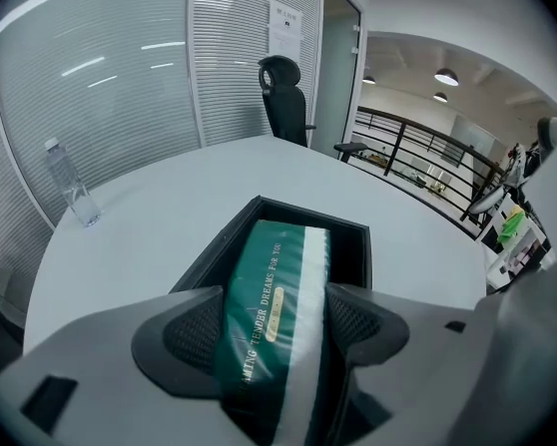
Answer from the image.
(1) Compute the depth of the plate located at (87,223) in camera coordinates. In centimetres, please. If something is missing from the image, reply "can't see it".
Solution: can't see it
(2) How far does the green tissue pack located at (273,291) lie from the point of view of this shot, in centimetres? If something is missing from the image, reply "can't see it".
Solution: The depth is 9.0 cm.
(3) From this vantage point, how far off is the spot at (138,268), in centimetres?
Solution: 18.0 cm, roughly.
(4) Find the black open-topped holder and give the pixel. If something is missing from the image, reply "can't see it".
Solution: (353,232)
